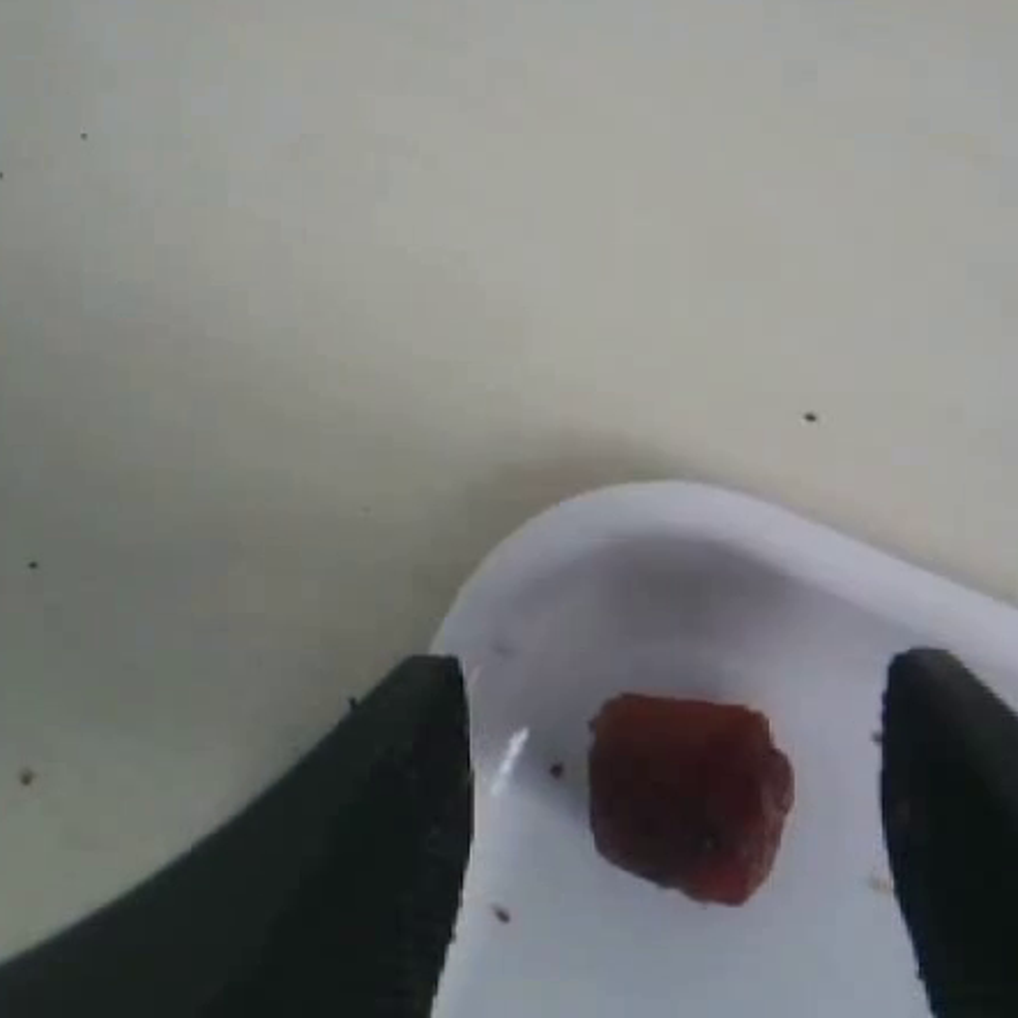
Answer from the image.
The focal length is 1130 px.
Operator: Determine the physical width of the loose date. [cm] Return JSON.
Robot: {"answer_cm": 2.4}
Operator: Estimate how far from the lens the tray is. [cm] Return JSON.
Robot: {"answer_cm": 14.8}
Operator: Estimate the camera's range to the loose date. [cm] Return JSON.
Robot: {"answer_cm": 12.8}
